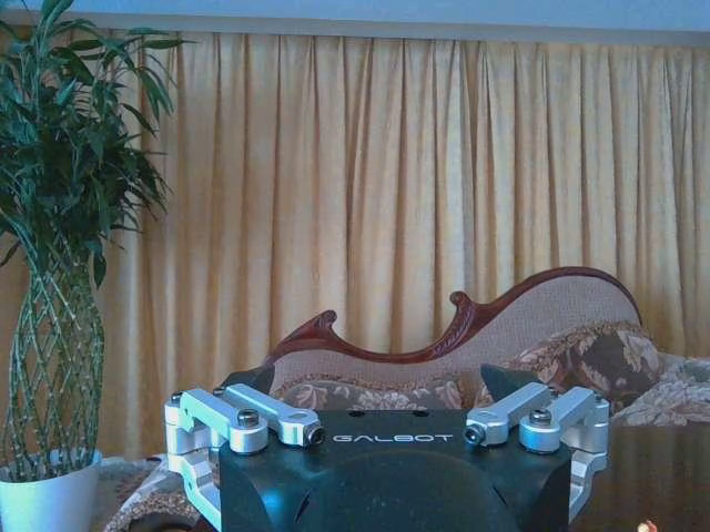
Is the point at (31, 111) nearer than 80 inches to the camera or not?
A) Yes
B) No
A
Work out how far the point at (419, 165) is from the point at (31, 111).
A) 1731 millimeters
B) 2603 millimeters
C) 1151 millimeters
A
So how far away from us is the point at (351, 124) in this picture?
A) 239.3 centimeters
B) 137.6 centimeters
A
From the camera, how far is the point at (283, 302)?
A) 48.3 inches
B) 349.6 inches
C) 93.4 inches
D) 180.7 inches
C
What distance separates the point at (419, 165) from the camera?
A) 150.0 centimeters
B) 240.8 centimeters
B
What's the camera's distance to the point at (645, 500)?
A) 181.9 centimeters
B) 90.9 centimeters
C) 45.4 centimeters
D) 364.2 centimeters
C
